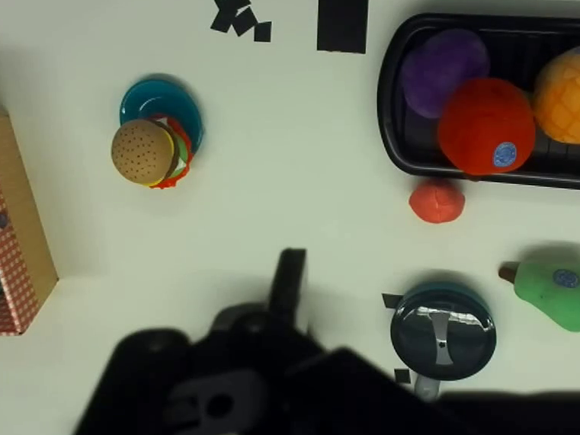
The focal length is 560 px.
Distance of the point at (67, 148) from the lens?
1) 139.8 cm 2) 68.6 cm
2)
Distance between the point at (67, 52) and the point at (67, 148) please
1) 21.5 cm 2) 5.8 cm 3) 11.1 cm 4) 41.6 cm
3)
How far is the point at (562, 403) from the point at (347, 315)?
1) 13.0 cm 2) 57.2 cm 3) 27.3 cm 4) 6.2 cm
2)
How far off is the point at (3, 375) from whoever took this picture?
1) 86.0 cm 2) 24.3 cm 3) 45.7 cm
1)
